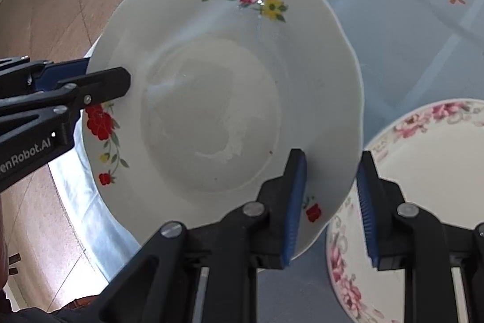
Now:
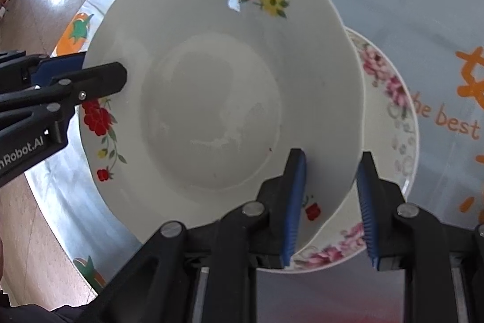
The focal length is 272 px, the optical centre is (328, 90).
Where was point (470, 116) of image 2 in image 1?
out of view
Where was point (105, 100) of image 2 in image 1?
moved
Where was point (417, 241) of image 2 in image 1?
on the gripper
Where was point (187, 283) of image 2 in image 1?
on the gripper
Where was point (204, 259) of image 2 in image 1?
on the gripper
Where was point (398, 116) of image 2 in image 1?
out of view
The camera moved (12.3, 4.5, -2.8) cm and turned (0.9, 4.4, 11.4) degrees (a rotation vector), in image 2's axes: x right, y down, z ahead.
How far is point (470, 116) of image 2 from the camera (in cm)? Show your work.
Same point in image 1: out of view, so can't triangulate
Depth by eye ~ 20.4 cm
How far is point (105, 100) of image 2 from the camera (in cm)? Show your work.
Same point in image 1: it moved, so can't triangulate
Depth by eye ~ 13.1 cm
